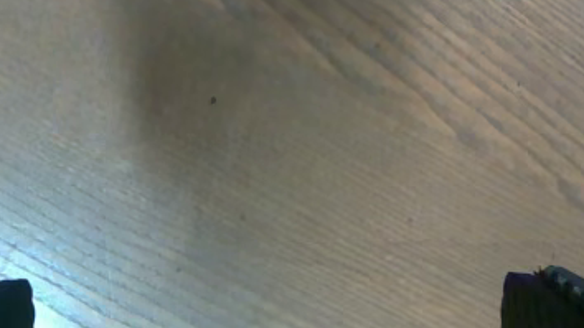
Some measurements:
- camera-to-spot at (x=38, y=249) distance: 26.1 cm
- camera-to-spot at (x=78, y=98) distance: 26.7 cm
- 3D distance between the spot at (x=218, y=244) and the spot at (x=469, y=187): 15.8 cm
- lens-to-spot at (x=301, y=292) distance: 30.2 cm
